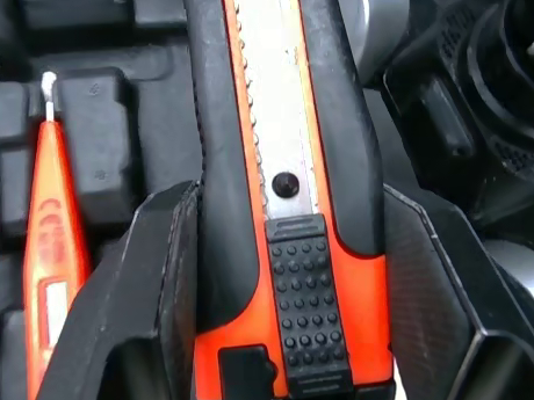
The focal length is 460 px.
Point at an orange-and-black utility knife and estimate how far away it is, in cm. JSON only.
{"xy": [294, 312], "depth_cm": 8.8}
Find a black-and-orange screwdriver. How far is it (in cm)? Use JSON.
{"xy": [57, 259], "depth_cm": 12.6}
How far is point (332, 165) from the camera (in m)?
0.10
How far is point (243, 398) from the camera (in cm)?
8.8
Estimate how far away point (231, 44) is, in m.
0.11
